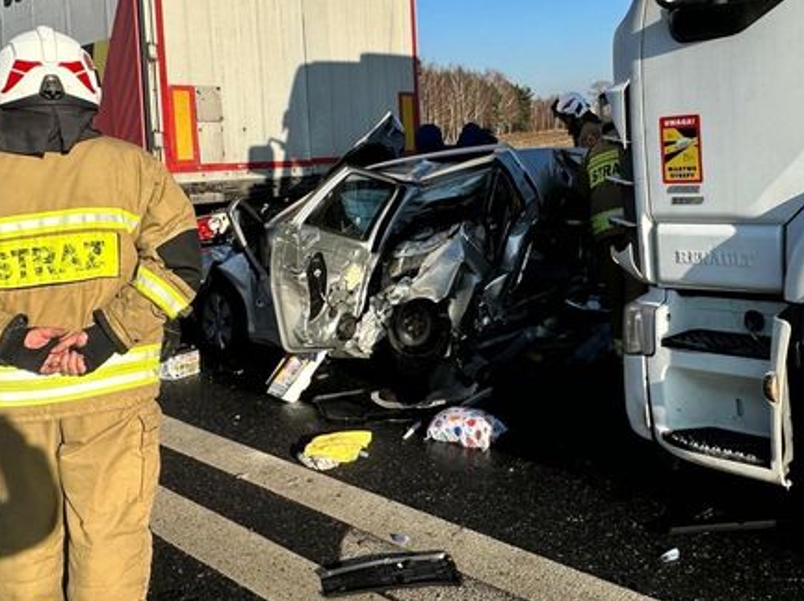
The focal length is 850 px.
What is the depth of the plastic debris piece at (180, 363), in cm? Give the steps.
Endpoints: (160, 370), (200, 361)
Actual span ≈ 28.4 cm
Apparent span = √((200 − 160)² + (370 − 361)²) = 41 px
Depth = focal length × actual span ÷ apparent span = 850 × 28.4 ÷ 41 = 588.8 cm
